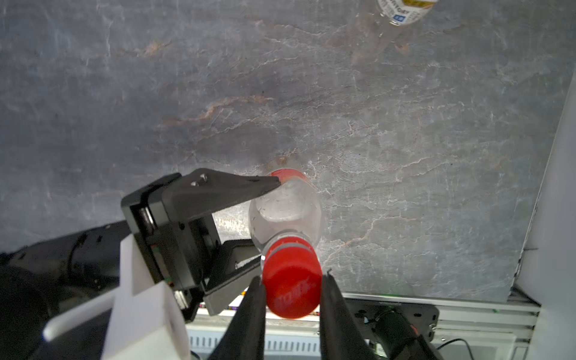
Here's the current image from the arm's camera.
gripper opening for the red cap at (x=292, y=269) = 26 mm
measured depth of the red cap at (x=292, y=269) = 87 mm
